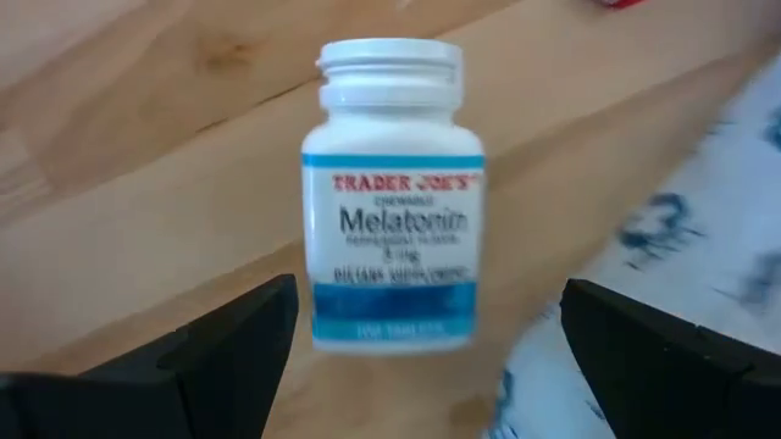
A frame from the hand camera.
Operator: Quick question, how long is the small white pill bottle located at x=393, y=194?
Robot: 84 mm end to end.
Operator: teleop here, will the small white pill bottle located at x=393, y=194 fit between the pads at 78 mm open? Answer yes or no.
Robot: Yes.
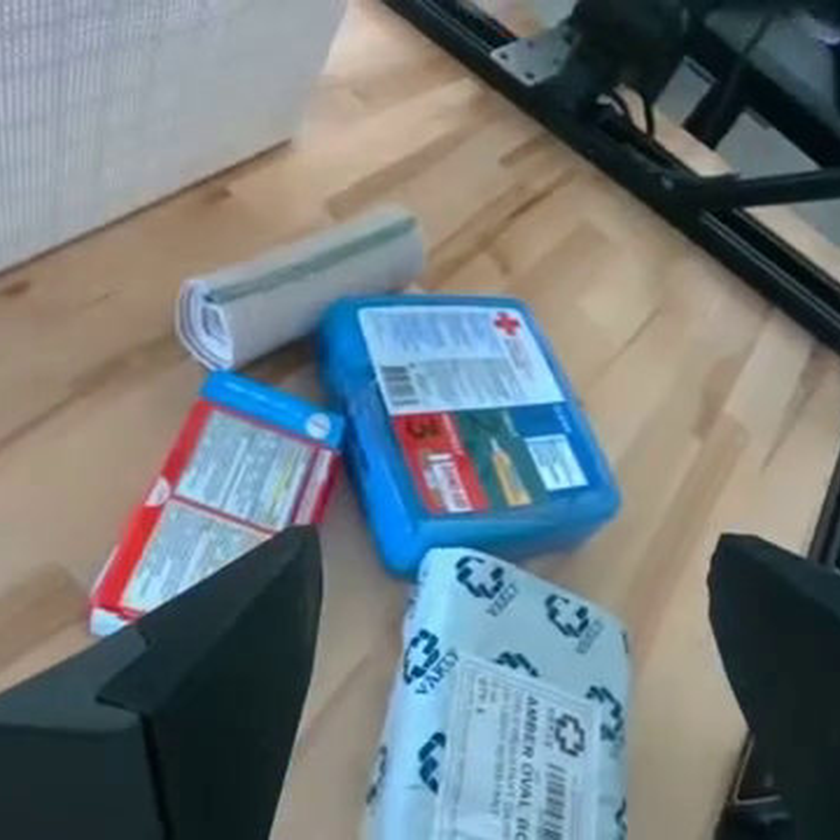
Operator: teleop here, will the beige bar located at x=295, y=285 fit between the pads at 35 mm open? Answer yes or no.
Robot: No.
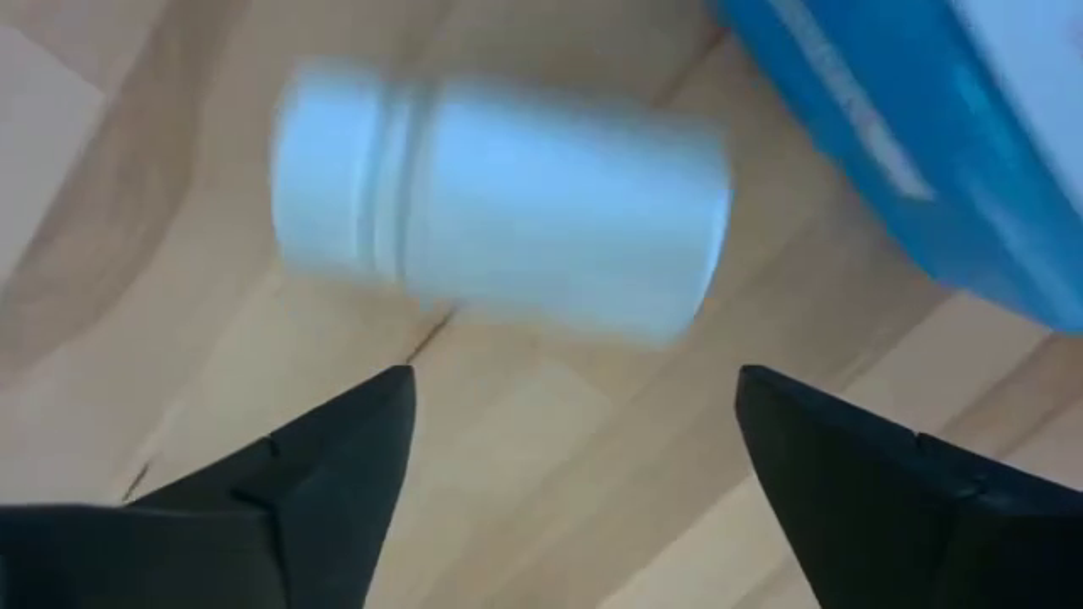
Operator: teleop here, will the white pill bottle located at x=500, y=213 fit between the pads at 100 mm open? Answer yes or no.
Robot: Yes.
